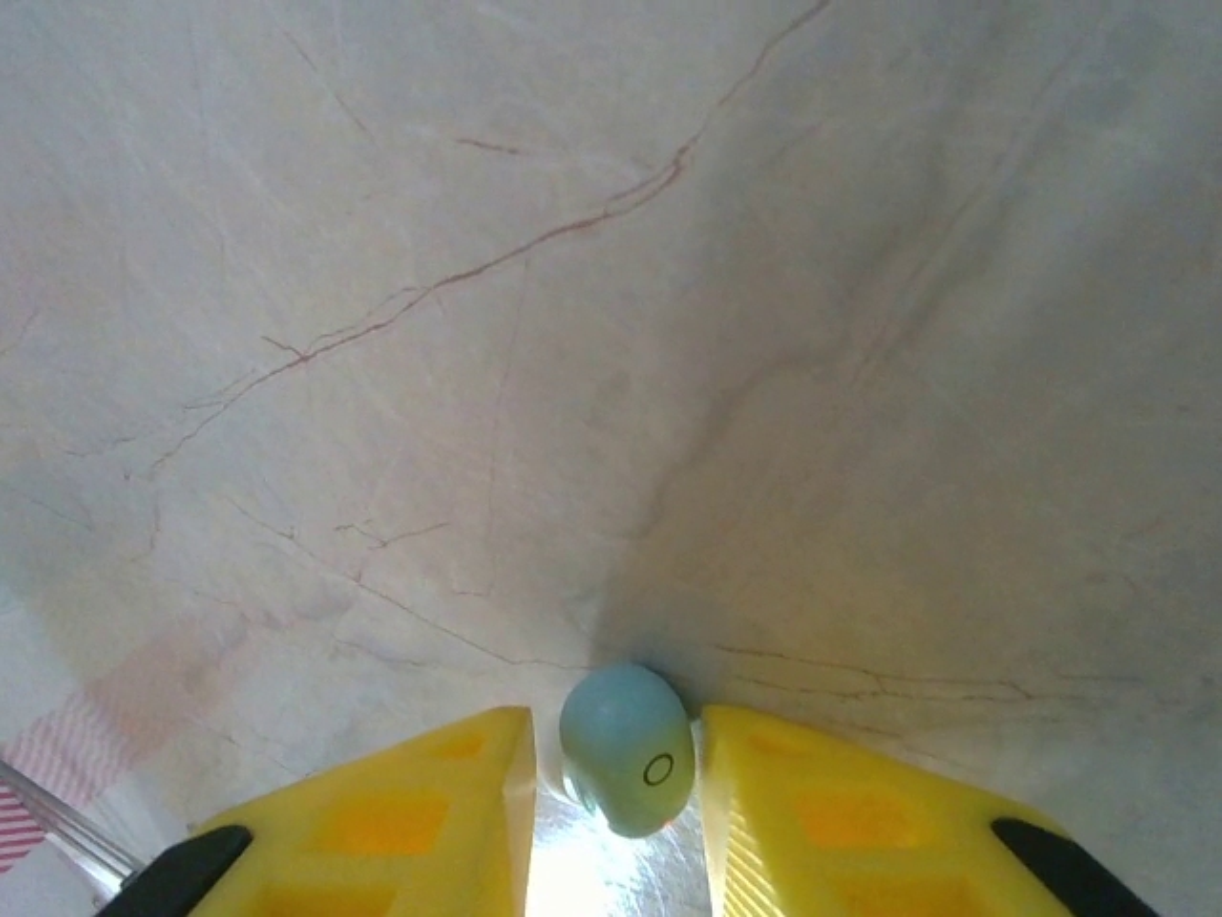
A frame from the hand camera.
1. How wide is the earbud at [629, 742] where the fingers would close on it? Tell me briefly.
0.015 metres, roughly.
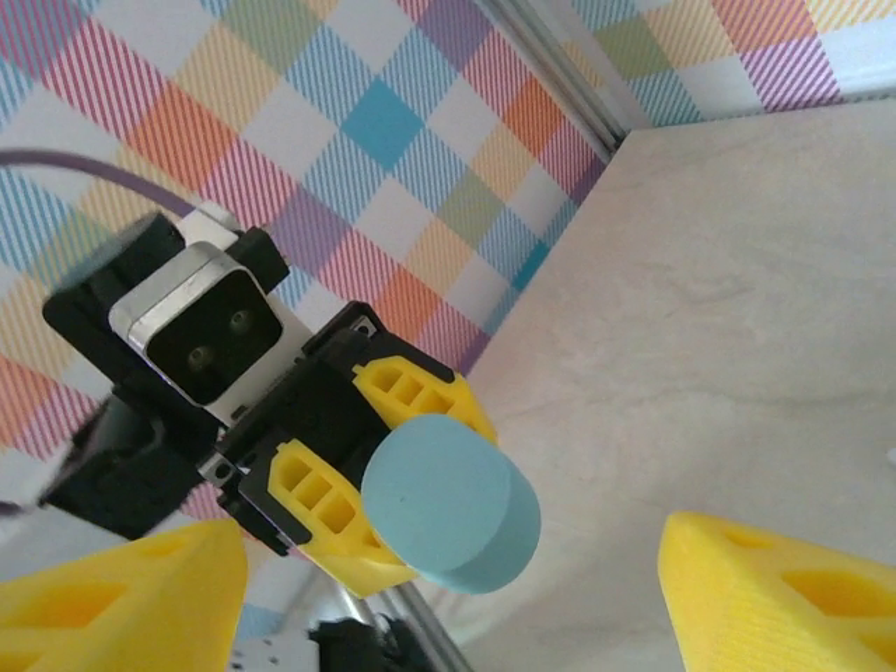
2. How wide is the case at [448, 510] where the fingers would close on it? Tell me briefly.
0.038 metres, roughly.
